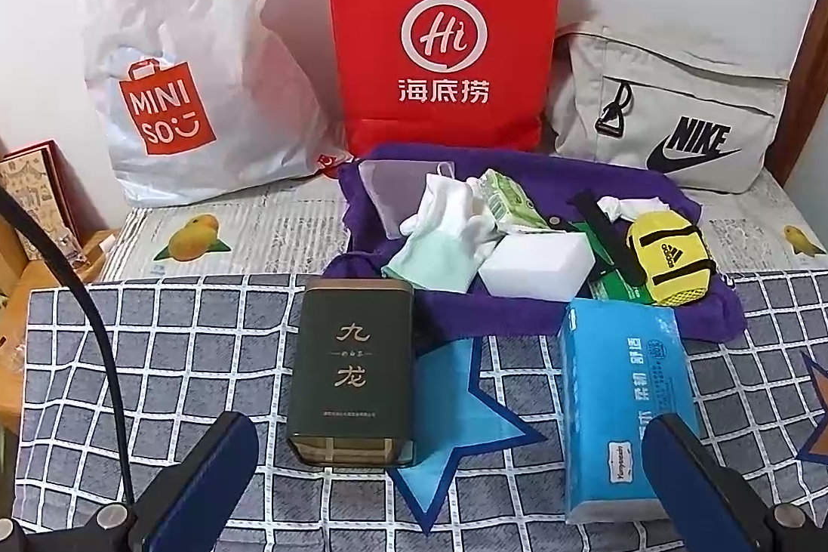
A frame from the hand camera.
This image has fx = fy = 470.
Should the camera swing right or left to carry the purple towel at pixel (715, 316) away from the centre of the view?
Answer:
Left
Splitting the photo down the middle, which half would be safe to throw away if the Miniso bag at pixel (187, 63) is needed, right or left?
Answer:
Right
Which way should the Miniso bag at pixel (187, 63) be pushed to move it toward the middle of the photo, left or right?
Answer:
Right
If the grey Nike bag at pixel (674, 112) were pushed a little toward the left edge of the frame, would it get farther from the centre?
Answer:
No
